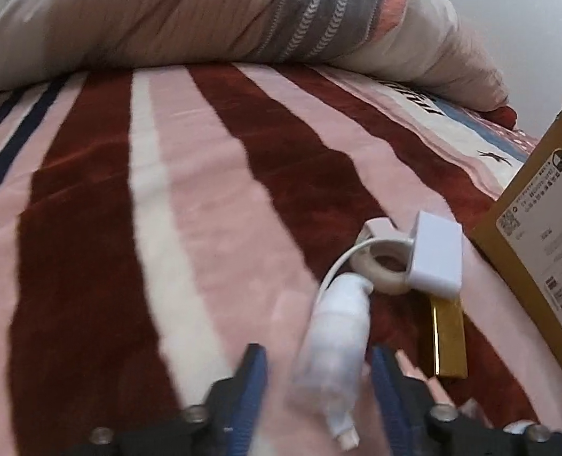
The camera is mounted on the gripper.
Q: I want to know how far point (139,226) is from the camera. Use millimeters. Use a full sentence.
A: The z-distance from the camera to point (139,226) is 162 millimeters.
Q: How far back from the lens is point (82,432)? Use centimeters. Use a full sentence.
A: In this image, the depth of point (82,432) is roughly 8.4 centimeters.
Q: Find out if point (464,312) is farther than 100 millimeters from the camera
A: Yes.
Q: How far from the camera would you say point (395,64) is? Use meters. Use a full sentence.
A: Seen from the camera, point (395,64) lies at a depth of 0.508 meters.
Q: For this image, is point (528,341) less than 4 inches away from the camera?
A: No.
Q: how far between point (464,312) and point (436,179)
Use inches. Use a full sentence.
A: A string stretched from point (464,312) to point (436,179) would measure 5.2 inches.
